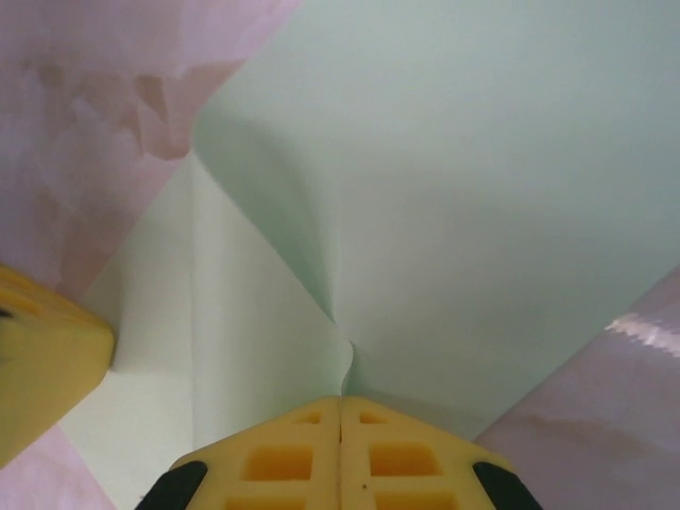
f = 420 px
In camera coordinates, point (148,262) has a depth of 11 centimeters.
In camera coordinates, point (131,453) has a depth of 11 centimeters.
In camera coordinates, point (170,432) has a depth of 11 centimeters.
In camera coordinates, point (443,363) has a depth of 9 centimeters.
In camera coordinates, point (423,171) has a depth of 9 centimeters.
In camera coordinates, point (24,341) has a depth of 8 centimeters.
